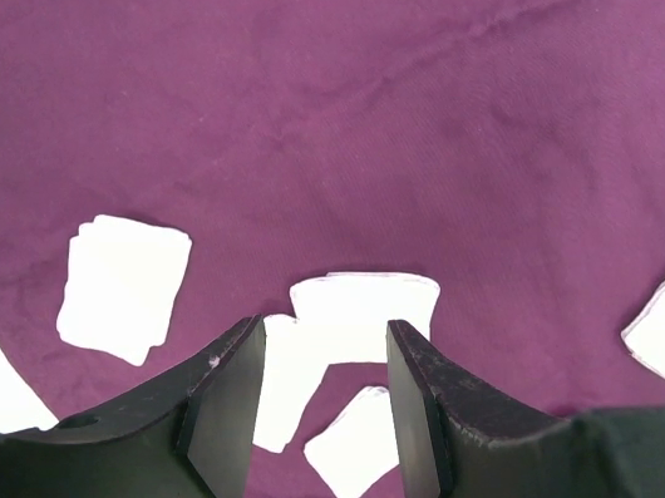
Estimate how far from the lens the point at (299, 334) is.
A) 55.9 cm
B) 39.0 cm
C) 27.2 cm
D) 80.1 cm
C)
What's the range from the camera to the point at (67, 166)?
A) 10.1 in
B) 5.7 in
A)
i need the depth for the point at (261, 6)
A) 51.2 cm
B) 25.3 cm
B)
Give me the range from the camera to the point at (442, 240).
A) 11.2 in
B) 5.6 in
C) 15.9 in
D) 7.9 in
A)
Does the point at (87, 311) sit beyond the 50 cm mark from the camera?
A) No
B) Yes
A)
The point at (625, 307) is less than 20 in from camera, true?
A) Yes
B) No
A)
